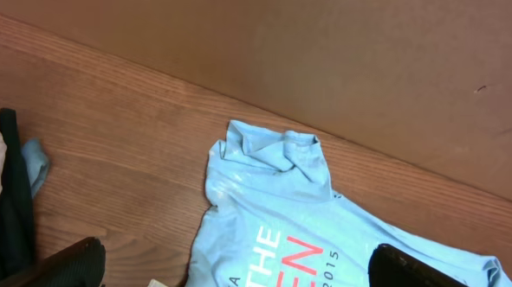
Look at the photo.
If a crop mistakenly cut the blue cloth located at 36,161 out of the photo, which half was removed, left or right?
left

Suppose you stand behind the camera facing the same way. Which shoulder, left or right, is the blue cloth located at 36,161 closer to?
left

